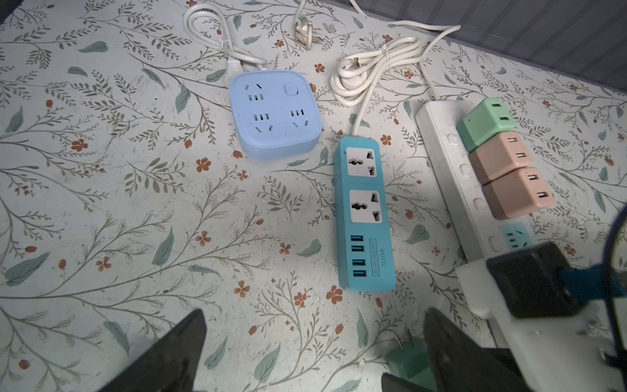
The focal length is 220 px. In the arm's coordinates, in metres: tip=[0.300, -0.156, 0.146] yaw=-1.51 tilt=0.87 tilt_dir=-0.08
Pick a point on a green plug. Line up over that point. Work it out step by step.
Green plug: at (407, 359)
Going straight down, the gripper lands at: (289, 306)
Offset right in the picture: about 0.106 m
Offset up in the picture: about -0.041 m
Picture right, in the arm's axes = (cos(yaw), sin(yaw)) = (cos(-1.51), sin(-1.51)) = (0.061, -0.998)
Picture up, in the arm's axes = (-sin(yaw), cos(yaw)) = (0.998, 0.061)
Move = offset right * picture right + offset up * picture up = 0.106 * (0.061, -0.998) + (-0.041) * (0.998, 0.061) = (-0.034, -0.108) m
Target = tip + move = (0.300, -0.156) + (-0.034, -0.108) = (0.266, -0.264) m
Length of the move = sqrt((-0.034)^2 + (-0.108)^2) = 0.113 m
Lined up before moving (within 0.02 m)? 0.113 >= 0.02, so no
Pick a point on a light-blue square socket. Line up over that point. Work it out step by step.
Light-blue square socket: at (274, 115)
Going straight down, the gripper lands at: (289, 306)
Offset right in the picture: about -0.026 m
Offset up in the picture: about 0.185 m
Picture right, in the arm's axes = (cos(yaw), sin(yaw)) = (cos(-1.51), sin(-1.51)) = (0.061, -0.998)
Picture up, in the arm's axes = (-sin(yaw), cos(yaw)) = (0.998, 0.061)
Move = offset right * picture right + offset up * picture up = -0.026 * (0.061, -0.998) + 0.185 * (0.998, 0.061) = (0.183, 0.037) m
Target = tip + move = (0.300, -0.156) + (0.183, 0.037) = (0.483, -0.119) m
Length of the move = sqrt(0.183^2 + 0.037^2) = 0.187 m
Lined up before moving (within 0.02 m)? 0.187 >= 0.02, so no
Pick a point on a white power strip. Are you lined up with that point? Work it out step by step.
White power strip: at (448, 163)
Going straight down, the gripper lands at: (289, 306)
Offset right in the picture: about 0.188 m
Offset up in the picture: about 0.150 m
Picture right, in the arm's axes = (cos(yaw), sin(yaw)) = (cos(-1.51), sin(-1.51)) = (0.061, -0.998)
Picture up, in the arm's axes = (-sin(yaw), cos(yaw)) = (0.998, 0.061)
Move = offset right * picture right + offset up * picture up = 0.188 * (0.061, -0.998) + 0.150 * (0.998, 0.061) = (0.161, -0.178) m
Target = tip + move = (0.300, -0.156) + (0.161, -0.178) = (0.461, -0.334) m
Length of the move = sqrt(0.161^2 + (-0.178)^2) = 0.240 m
Lined up (within 0.02 m)? 0.240 >= 0.02, so no
